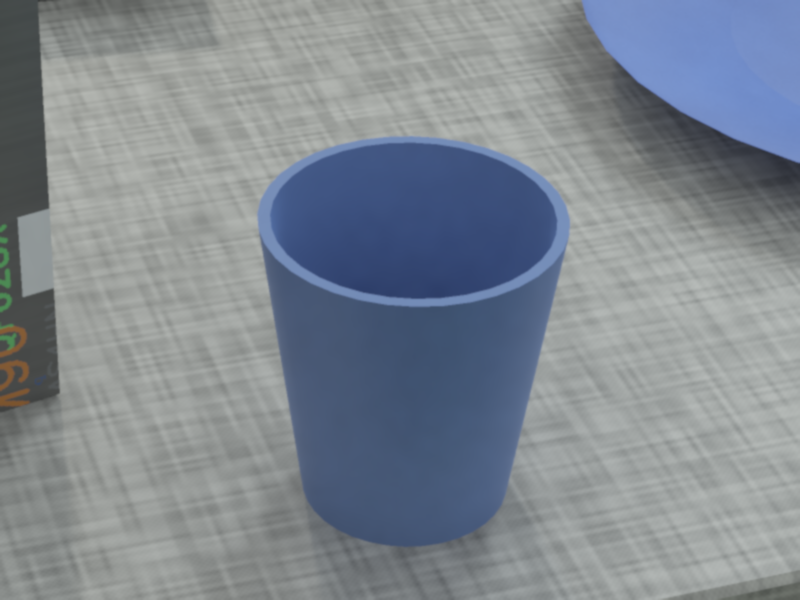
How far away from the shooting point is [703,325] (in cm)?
73.0

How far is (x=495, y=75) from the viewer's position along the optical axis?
840 mm

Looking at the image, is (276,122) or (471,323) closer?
(471,323)

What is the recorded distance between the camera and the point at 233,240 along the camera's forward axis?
759mm

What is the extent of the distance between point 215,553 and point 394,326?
8.4cm

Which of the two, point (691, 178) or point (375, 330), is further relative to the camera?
point (691, 178)

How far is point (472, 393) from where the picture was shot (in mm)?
619

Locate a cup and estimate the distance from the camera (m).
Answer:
(404, 368), 0.609 m

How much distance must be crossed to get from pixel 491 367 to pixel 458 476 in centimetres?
3.4

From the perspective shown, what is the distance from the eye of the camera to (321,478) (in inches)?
25.46

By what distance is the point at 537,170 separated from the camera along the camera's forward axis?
79.4 cm

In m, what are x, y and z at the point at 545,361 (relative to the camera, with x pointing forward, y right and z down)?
(0.715, 0.039, 0.016)

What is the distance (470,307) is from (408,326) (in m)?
0.01

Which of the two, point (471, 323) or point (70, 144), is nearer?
point (471, 323)

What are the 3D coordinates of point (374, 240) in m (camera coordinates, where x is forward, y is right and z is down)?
(0.664, -0.006, -0.015)

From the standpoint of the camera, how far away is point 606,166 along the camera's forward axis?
2.615 ft

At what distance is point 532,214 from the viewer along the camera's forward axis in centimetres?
64.3

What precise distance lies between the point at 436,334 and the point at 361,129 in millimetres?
218
